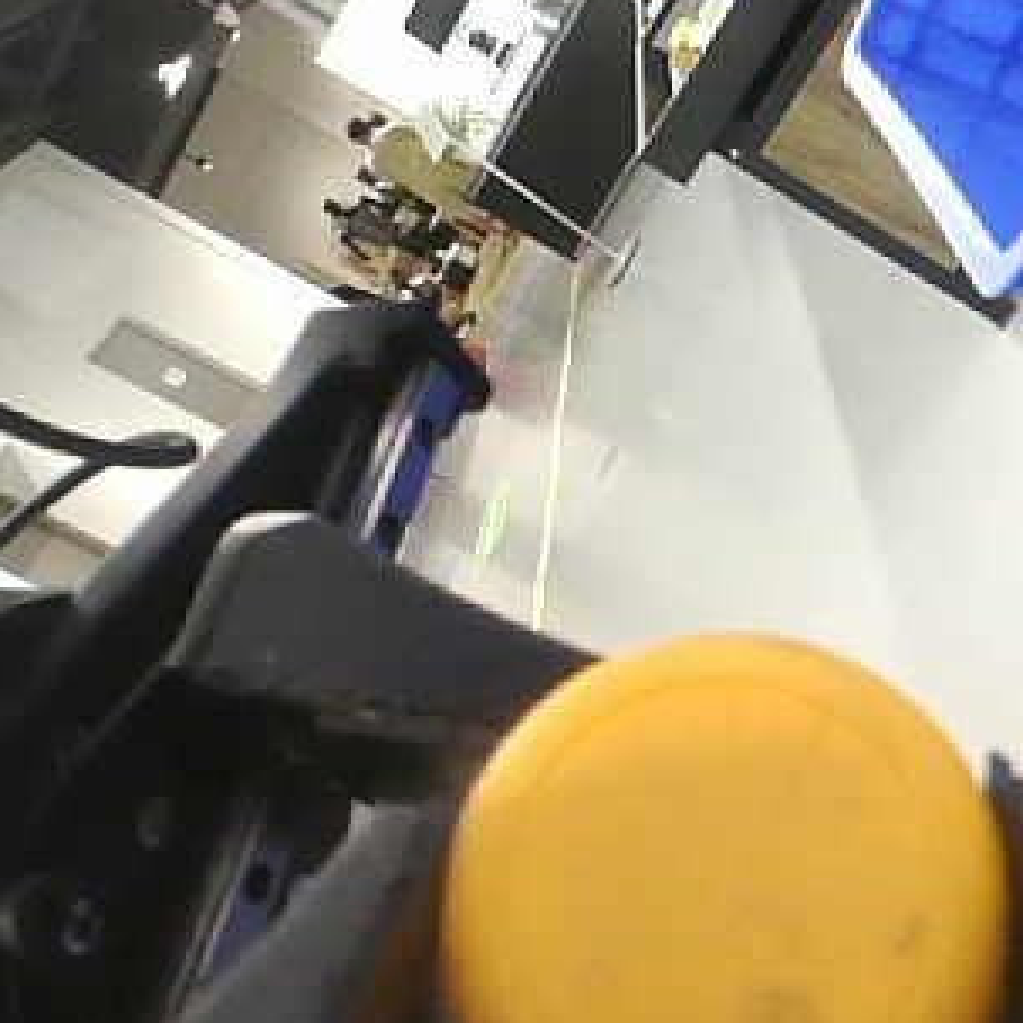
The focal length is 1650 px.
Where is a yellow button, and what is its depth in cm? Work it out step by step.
Position in the image: (724, 889)
Endpoints: (447, 928), (1004, 928)
Size in pixels = 1004 - 447 = 557 px
Real size ≈ 3.2 cm
Distance = focal length · real size / size in pixels = 1650 · 3.2 / 557 = 9.5 cm
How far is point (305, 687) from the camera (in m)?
0.170
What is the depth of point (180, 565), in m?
0.181
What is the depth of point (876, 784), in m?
0.104
